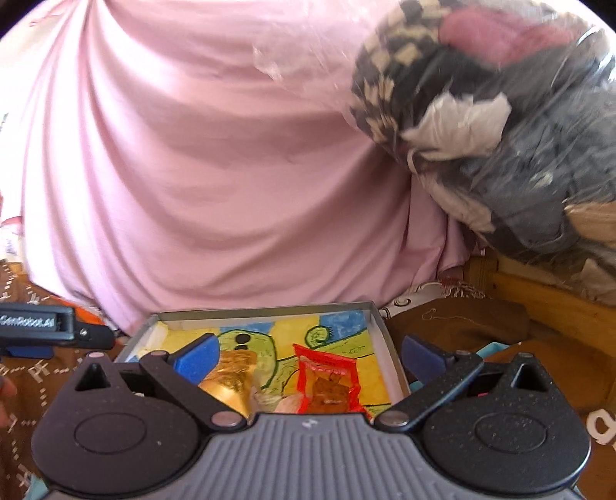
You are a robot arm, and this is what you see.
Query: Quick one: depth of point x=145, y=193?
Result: about 0.417 metres
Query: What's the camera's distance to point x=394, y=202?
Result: about 0.480 metres
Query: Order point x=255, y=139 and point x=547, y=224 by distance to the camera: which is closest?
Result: point x=547, y=224
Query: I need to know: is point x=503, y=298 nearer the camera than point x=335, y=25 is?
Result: no
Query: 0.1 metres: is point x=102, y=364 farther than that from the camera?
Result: no
